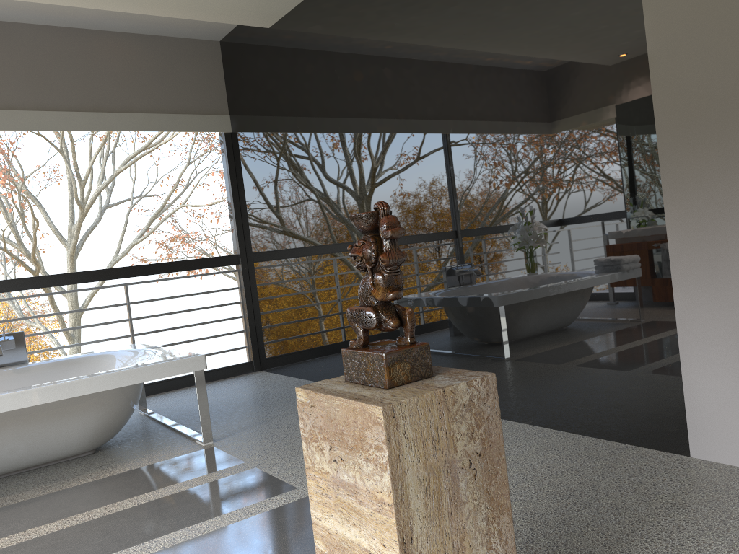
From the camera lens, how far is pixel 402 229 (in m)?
1.29

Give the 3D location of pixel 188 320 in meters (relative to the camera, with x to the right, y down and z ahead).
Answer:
(-2.07, 0.57, 7.31)

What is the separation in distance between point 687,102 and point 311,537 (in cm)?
211

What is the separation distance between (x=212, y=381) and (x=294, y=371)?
0.80 metres

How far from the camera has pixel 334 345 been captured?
4723 millimetres

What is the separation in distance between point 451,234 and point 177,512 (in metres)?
1.96

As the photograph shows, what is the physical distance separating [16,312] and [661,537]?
18.9m

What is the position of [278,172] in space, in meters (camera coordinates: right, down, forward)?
(-0.72, -0.78, 5.12)

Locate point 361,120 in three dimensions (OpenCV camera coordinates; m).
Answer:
(-0.05, -0.97, 4.12)

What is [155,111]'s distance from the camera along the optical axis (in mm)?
5387

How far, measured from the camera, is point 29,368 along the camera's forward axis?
4133 mm

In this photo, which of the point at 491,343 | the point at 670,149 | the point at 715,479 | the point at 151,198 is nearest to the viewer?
the point at 715,479

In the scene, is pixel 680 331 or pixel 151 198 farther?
pixel 151 198

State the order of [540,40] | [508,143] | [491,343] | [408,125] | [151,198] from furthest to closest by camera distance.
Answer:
[151,198] → [408,125] → [491,343] → [508,143] → [540,40]

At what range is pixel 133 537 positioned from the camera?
95.9 inches

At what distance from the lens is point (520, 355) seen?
3.24m

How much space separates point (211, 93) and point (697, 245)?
175 inches

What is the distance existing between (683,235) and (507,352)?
44.0 inches

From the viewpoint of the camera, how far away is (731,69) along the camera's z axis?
2.26 metres

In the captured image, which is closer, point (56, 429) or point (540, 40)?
point (540, 40)

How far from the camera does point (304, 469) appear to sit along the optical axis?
2.97 meters

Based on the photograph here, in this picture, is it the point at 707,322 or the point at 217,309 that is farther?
the point at 217,309

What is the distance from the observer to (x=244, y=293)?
579 cm
